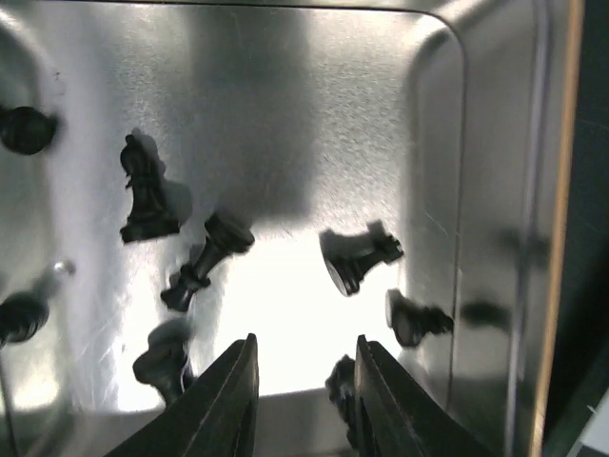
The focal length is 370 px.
For this image, is the surface at [528, 81] less than 0.06 m away from the camera?
Answer: no
So how far away from us is the surface at [248, 367] in this picture in meters? Digits only.
Answer: 0.079
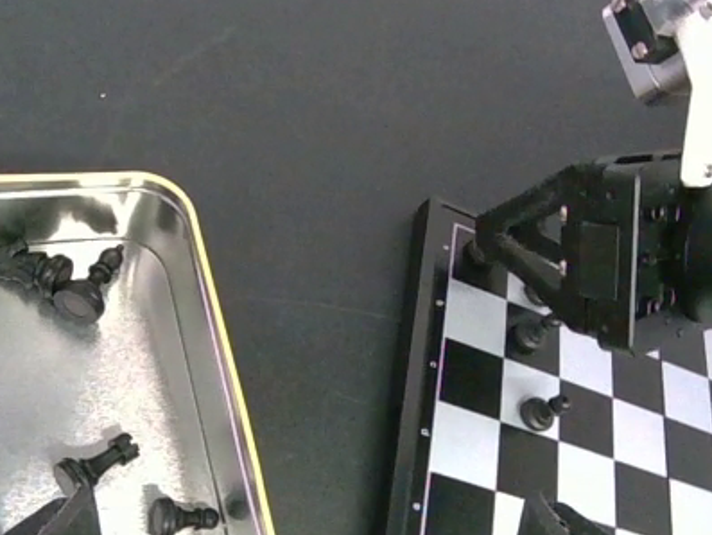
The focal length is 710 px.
For this image, is the surface at [621, 245] less than 0.5 m away from the camera?
Answer: yes
So how far away from us is the surface at [162, 320] in this picture in meters? Digits only.
Answer: 0.285
